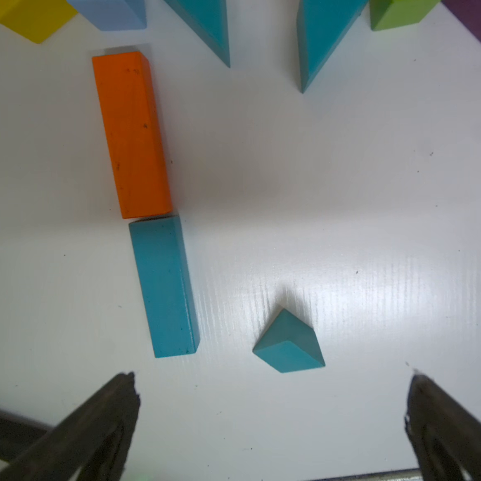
Give the distance from the end effector fingertips to the orange bar at <124, 87>. [centimeters] Just the number.
Answer:
16.9
